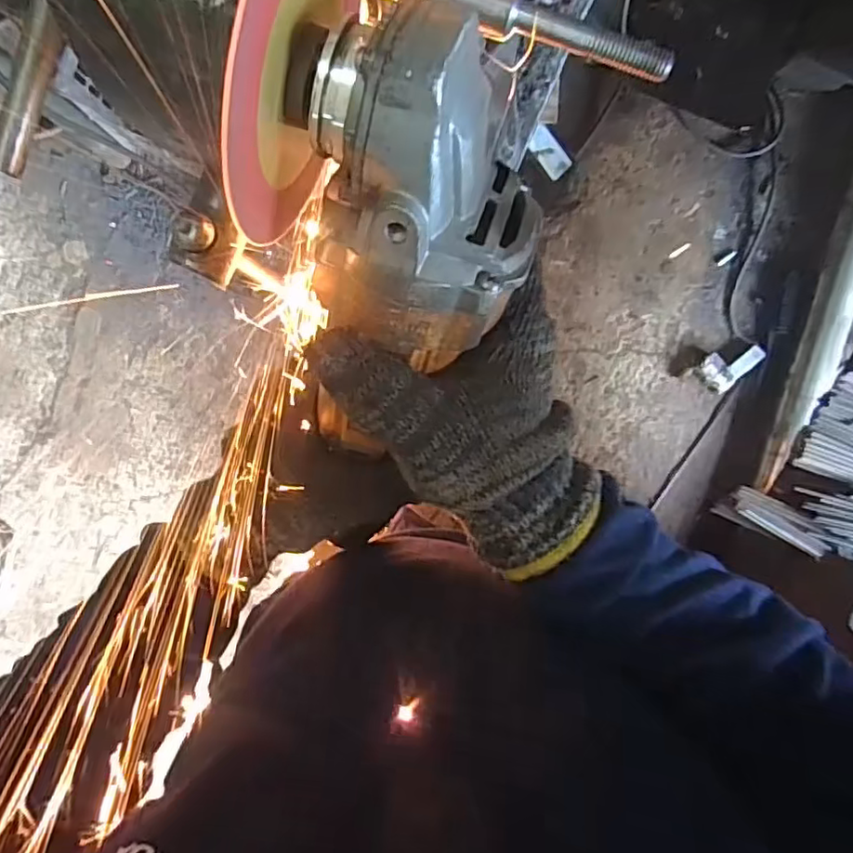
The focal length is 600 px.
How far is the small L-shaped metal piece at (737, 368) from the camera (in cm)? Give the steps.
Edge pixels: (707, 387), (758, 344)
Real size ≈ 13.4 cm
Apparent size = √((758 - 707)² + (387 - 344)²) = 67 px
Depth = focal length · real size / apparent size = 600 · 13.4 / 67 = 120.0 cm
